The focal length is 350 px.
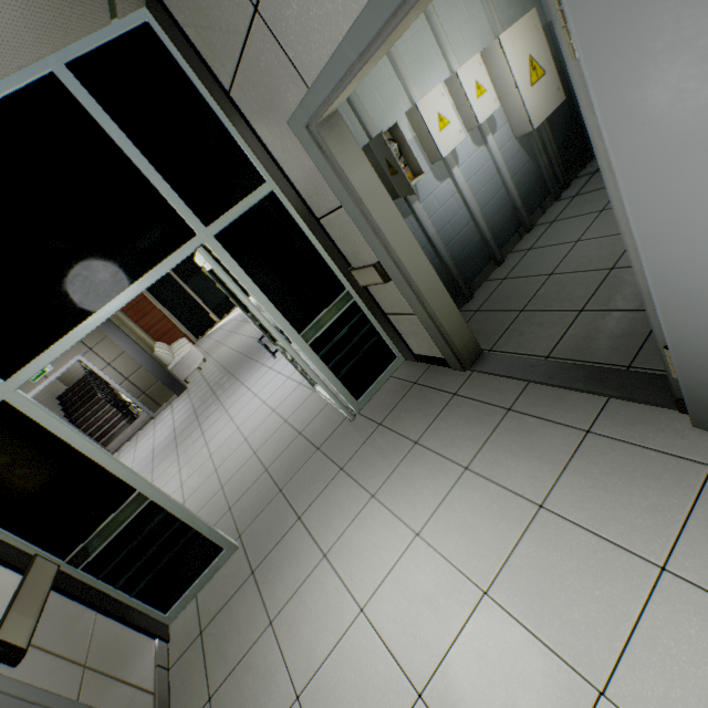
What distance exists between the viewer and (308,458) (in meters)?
3.38

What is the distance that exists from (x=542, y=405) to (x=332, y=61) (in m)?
2.20

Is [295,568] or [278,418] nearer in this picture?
[295,568]

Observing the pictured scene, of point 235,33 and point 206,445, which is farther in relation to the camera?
point 206,445

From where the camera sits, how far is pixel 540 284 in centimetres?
321

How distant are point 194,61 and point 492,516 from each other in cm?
342

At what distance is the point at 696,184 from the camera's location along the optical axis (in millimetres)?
972

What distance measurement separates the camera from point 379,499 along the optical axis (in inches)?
97.0

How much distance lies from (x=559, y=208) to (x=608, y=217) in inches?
33.1

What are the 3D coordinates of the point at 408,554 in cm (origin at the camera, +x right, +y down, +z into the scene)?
(31, 115, 203)

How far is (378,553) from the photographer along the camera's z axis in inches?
84.7

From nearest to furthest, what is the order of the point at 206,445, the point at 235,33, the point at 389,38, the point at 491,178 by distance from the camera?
the point at 389,38 < the point at 235,33 < the point at 491,178 < the point at 206,445

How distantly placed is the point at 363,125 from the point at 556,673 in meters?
3.59

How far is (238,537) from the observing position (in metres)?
3.12

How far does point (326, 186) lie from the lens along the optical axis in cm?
243

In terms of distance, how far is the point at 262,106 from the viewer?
228cm

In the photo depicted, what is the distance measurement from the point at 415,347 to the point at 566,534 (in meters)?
1.96

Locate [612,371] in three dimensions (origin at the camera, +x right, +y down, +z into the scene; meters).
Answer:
(1.52, 0.10, 2.09)

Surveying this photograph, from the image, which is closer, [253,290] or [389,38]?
[389,38]

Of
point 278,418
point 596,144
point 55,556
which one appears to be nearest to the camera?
point 596,144

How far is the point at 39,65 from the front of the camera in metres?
2.11

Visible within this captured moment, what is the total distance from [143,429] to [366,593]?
839cm

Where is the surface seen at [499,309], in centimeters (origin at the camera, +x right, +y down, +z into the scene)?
(136, -42, 331)
